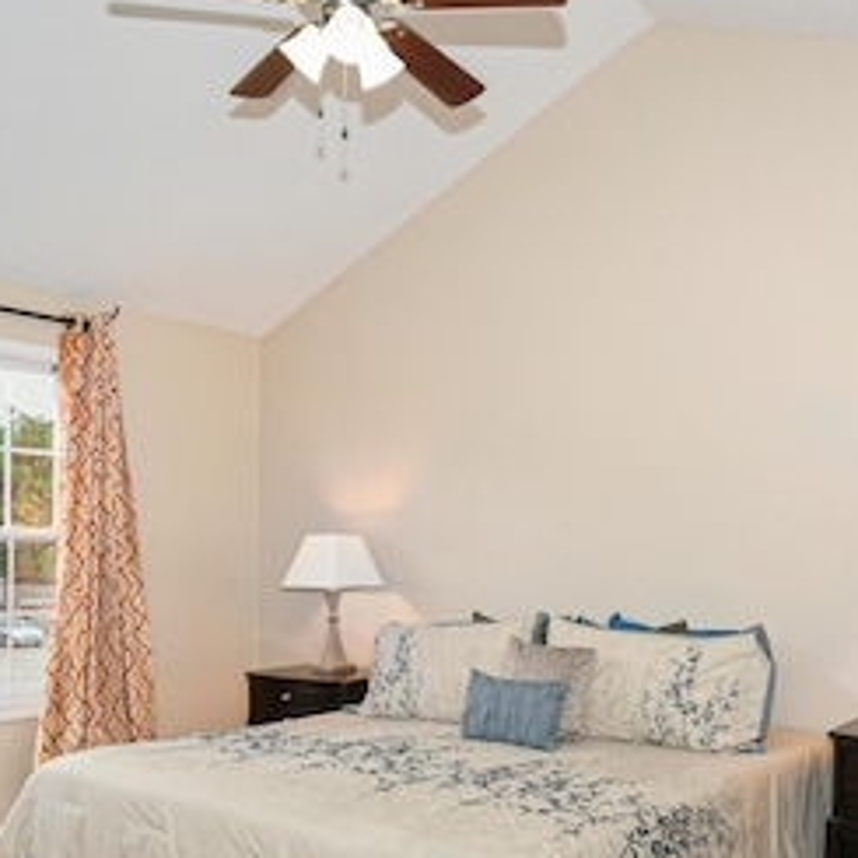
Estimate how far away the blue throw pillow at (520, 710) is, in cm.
377.3
